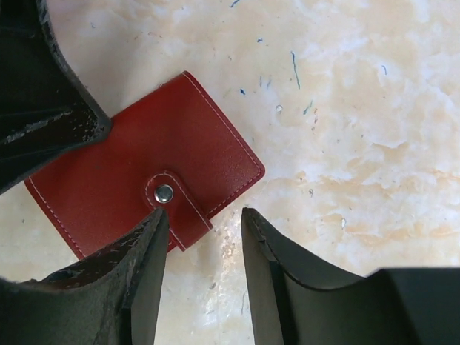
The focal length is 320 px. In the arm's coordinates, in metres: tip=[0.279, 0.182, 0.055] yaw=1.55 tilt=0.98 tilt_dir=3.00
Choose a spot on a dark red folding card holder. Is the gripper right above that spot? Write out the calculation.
Dark red folding card holder: pixel (174, 145)
Where the gripper would land: (199, 211)
Error right in the image ≈ -0.014 m
Error up in the image ≈ 0.036 m
Image right, in the arm's axes = (cos(yaw), sin(yaw)) = (cos(1.55), sin(1.55)) = (0.021, 1.000)
Image up, in the arm's axes = (-sin(yaw), cos(yaw)) = (-1.000, 0.021)
Move = error right × image right + error up × image up = -0.014 × (0.021, 1.000) + 0.036 × (-1.000, 0.021) = (-0.036, -0.013) m
Goal = tip + move = (0.279, 0.182) + (-0.036, -0.013) = (0.243, 0.169) m
Distance to move = √((-0.036)² + (-0.013)²) = 0.038 m
Lined up (within 0.02 m)? 0.038 ≥ 0.02, so no
